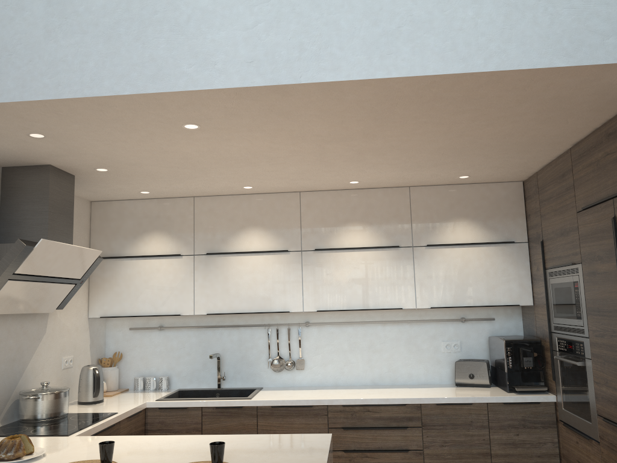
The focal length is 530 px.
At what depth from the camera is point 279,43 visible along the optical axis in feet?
7.22

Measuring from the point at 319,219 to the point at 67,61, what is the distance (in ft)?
7.58

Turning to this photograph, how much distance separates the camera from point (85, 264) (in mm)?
3590

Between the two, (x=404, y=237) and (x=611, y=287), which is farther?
(x=404, y=237)

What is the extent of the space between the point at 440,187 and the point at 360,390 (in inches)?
66.0

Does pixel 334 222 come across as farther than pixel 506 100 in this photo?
Yes

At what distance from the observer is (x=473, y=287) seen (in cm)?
403

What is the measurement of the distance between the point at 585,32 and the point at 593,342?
1.75 meters

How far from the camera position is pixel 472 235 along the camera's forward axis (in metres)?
4.08

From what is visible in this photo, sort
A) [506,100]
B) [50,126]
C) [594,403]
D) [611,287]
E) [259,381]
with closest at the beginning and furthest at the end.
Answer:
[506,100]
[50,126]
[611,287]
[594,403]
[259,381]

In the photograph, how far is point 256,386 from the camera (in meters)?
4.38

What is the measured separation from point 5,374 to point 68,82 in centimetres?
196

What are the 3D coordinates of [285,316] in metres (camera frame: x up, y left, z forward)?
(-0.71, 0.19, 4.44)

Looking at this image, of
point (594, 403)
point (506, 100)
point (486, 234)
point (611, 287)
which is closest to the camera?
point (506, 100)

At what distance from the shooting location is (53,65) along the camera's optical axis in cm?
228

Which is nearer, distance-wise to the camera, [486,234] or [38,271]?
[38,271]

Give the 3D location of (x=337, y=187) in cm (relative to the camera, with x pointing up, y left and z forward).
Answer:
(34, -23, 415)

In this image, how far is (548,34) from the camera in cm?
211

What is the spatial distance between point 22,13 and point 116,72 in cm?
52

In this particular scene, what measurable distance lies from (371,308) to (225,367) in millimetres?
1336

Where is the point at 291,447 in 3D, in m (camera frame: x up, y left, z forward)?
(-1.01, 0.08, 2.51)

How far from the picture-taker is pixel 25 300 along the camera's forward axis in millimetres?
3239

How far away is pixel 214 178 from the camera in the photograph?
374cm
